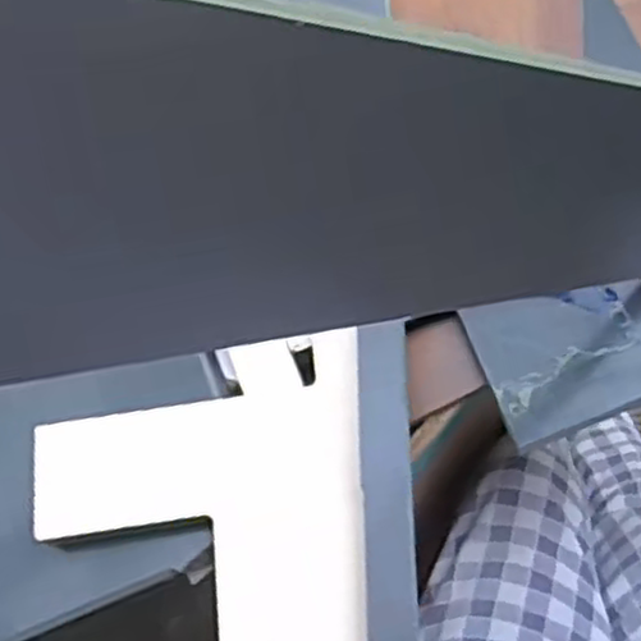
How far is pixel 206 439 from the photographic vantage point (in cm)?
51.9

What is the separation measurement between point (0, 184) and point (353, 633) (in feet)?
1.274

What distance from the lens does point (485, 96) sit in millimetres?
558

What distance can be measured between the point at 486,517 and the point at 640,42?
0.345m

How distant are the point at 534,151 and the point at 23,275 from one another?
35.1 cm

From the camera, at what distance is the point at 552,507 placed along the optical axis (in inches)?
23.90

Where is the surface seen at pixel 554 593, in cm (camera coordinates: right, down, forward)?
(15.6, 18.3, 56.7)

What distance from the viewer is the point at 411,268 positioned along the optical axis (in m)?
0.614

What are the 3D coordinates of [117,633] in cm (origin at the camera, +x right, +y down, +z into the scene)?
(-23.8, 38.2, 112.2)

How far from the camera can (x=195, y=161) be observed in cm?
65.5

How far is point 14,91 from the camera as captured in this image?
64.6 centimetres

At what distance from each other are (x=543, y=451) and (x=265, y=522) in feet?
0.843

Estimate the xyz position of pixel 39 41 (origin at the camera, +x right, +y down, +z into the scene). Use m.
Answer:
(-0.172, -0.176, 0.641)

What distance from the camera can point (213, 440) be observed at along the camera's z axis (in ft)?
1.697

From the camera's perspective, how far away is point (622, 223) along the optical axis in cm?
52.5

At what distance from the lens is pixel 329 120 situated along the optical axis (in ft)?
2.045

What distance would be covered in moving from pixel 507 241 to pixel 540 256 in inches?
0.97
